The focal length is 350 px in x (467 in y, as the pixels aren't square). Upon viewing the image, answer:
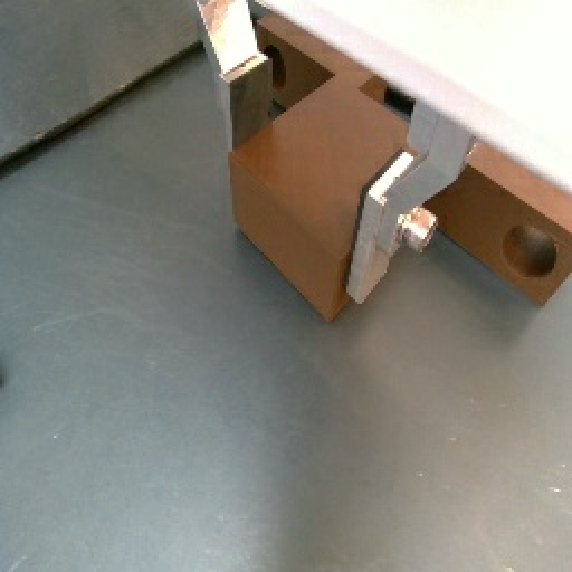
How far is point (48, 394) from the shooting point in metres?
0.129

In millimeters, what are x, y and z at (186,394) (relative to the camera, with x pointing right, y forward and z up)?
(-34, 130, -30)

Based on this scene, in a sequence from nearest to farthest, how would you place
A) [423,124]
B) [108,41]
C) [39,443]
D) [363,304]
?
[423,124] → [39,443] → [363,304] → [108,41]

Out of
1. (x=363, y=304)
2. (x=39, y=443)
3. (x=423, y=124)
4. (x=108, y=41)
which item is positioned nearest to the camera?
(x=423, y=124)

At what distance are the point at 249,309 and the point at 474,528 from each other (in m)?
0.098

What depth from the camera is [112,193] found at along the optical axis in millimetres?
180

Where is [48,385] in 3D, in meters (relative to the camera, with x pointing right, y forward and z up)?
(-0.087, 0.131, -0.028)

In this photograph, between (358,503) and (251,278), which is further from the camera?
(251,278)

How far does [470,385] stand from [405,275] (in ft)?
0.142

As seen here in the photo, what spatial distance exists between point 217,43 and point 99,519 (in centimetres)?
14.0

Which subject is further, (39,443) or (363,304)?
(363,304)

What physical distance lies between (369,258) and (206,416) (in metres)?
0.073

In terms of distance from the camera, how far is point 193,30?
0.241m

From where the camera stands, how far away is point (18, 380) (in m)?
0.131

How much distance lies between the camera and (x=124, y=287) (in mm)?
152

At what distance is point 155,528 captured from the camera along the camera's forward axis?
0.109 m

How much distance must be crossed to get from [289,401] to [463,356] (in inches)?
2.80

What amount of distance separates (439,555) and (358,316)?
0.224 ft

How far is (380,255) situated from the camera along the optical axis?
13.4cm

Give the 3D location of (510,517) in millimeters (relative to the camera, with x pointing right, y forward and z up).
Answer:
(74, 111, -55)

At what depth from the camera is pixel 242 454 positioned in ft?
0.393

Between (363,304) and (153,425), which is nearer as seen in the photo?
(153,425)

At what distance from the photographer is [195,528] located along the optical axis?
10.9 cm
